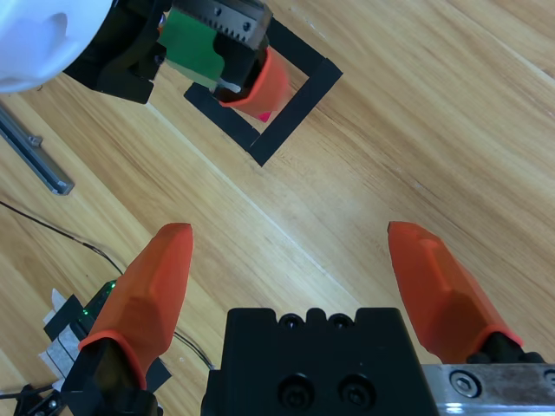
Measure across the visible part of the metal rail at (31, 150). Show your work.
Actual size ≈ 2.6 cm
Endpoints: (23, 159), (42, 141)
Size in the image = sqrt((42 - 23)^2 + (159 - 141)^2) = 26 px
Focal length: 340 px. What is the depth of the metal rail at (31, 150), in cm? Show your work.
Depth = focal length * actual size / size in the image = 340 * 2.6 / 26 = 34.0 cm
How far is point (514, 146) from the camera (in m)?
0.248
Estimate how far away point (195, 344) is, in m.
0.314
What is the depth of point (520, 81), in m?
0.246
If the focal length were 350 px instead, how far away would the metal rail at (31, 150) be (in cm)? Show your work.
Depth = focal length * actual size / size in the image = 350 * 2.6 / 26 = 35.0 cm
